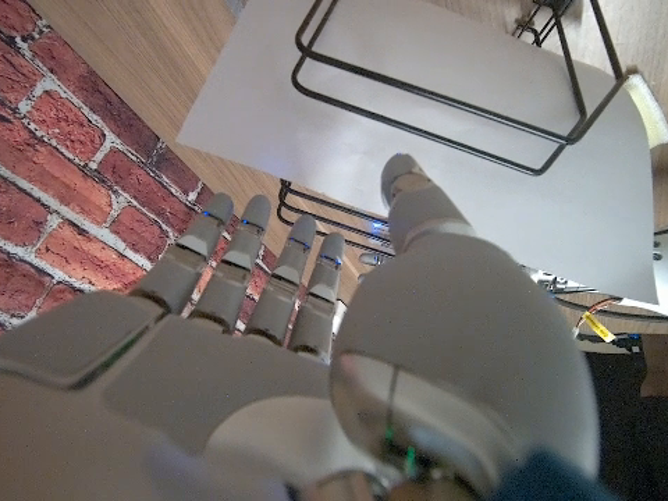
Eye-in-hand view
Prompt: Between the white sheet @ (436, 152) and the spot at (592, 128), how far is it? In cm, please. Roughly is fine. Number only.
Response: 11

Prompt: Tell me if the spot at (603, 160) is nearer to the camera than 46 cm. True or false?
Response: true

